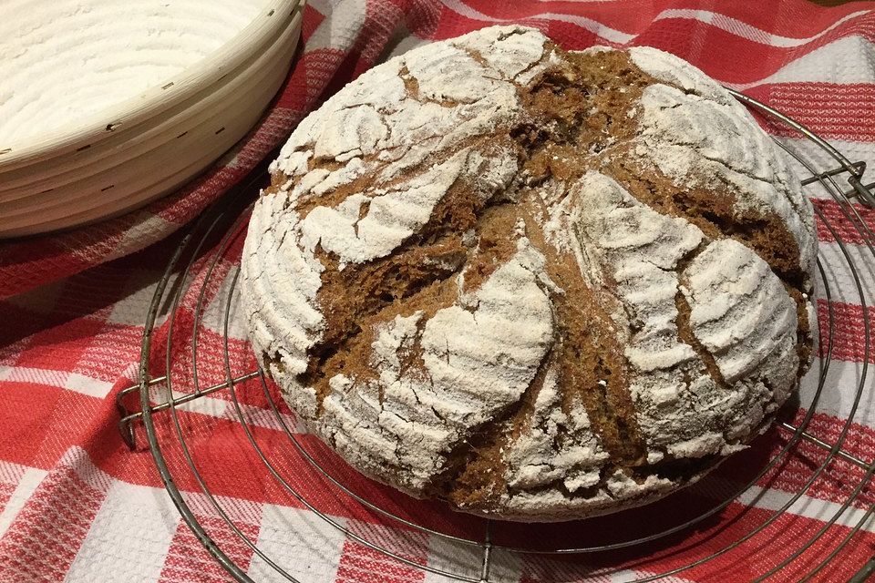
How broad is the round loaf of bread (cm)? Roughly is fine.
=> 24 centimeters
